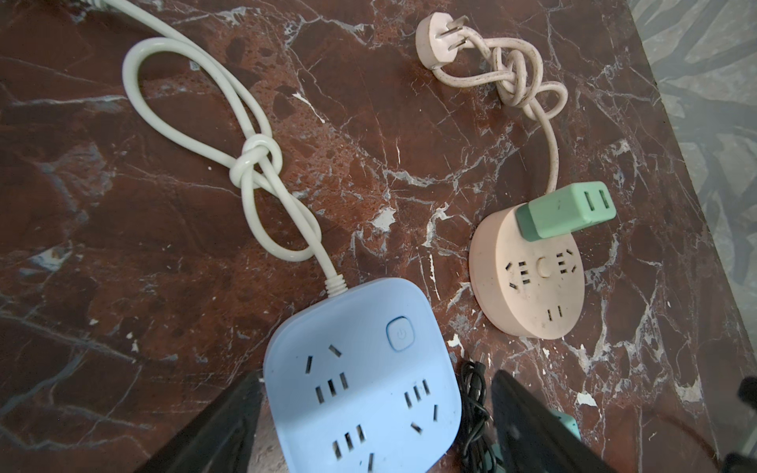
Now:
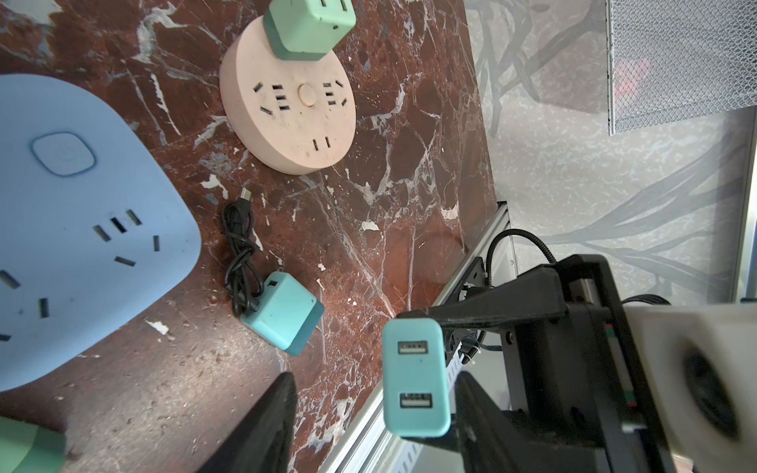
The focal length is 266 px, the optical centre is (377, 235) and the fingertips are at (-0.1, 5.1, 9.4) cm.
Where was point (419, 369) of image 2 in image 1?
out of view
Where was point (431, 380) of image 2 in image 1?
out of view
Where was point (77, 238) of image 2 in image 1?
[395, 403]
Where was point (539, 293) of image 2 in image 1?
out of view
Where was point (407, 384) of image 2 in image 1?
out of view
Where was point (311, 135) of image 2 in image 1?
[546, 306]
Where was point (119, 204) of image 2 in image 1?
[419, 374]
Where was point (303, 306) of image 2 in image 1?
out of view
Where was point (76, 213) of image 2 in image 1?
[398, 380]
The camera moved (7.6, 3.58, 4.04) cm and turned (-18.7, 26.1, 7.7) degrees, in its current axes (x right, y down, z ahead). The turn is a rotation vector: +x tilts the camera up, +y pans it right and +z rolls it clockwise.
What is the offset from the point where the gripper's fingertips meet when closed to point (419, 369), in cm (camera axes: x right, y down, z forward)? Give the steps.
Match in image 1: out of view, so can't triangulate
Depth: about 10.7 cm
Right of the camera: about 1.7 cm
Down from the camera: about 5.1 cm
Offset = (right, down, depth) - fingertips = (1.7, 5.1, 10.7) - (-0.1, 5.1, 9.4) = (1.8, 0.0, 1.3) cm
Between the fingers? maybe
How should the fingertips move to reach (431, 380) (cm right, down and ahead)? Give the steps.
Match in image 1: out of view, so can't triangulate
Depth: about 10.5 cm
Right of the camera: about 2.2 cm
Down from the camera: about 5.4 cm
Offset = (right, down, depth) - fingertips = (2.2, 5.4, 10.5) - (-0.1, 5.1, 9.4) = (2.3, 0.3, 1.1) cm
Between the fingers? maybe
